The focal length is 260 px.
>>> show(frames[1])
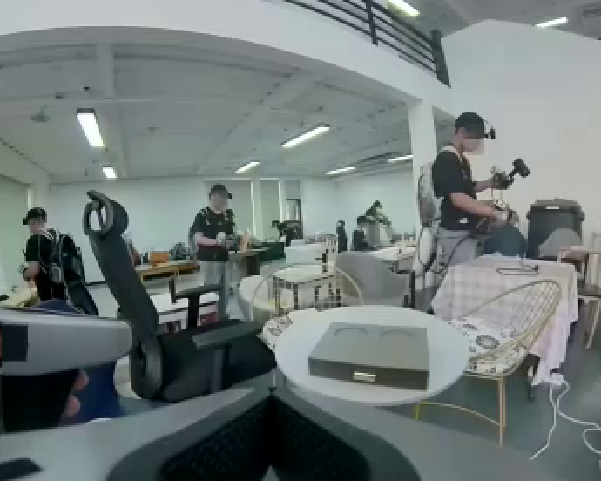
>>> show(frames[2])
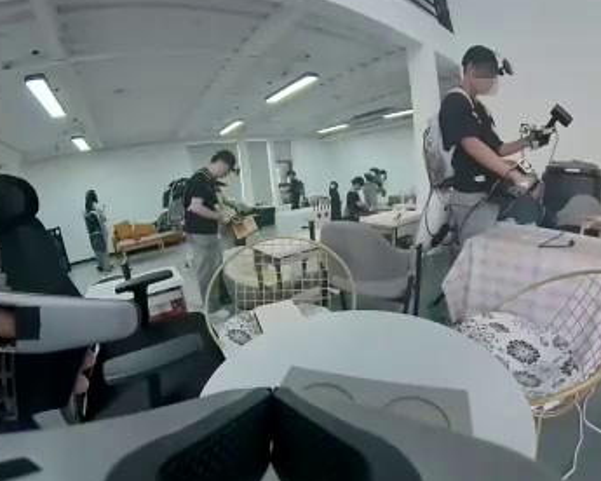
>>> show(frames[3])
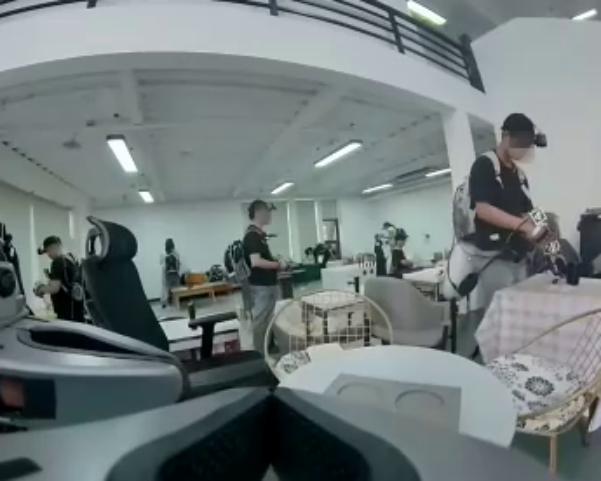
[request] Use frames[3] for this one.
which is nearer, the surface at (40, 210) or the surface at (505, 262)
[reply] the surface at (505, 262)
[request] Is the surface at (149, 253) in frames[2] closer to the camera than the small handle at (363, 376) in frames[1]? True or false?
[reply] false
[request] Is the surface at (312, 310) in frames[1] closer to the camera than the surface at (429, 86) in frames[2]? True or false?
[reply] true
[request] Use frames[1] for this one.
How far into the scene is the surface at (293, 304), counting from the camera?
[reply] 7.5 feet
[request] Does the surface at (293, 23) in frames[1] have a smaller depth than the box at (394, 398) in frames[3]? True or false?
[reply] false
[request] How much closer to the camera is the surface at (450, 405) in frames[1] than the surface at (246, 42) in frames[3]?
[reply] 2.0 feet
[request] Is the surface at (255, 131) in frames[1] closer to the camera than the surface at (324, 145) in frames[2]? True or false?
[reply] true
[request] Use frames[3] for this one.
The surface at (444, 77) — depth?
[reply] 9.0 feet
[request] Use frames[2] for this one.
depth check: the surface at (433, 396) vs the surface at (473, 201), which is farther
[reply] the surface at (473, 201)
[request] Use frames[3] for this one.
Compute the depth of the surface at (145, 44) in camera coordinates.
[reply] 4.6 feet
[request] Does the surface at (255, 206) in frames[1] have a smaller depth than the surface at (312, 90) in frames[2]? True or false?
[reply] false
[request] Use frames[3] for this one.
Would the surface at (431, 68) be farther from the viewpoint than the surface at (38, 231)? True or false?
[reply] false
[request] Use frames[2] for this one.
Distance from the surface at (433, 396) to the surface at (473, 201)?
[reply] 4.3 feet
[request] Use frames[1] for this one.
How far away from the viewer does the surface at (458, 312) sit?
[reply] 4.4 feet
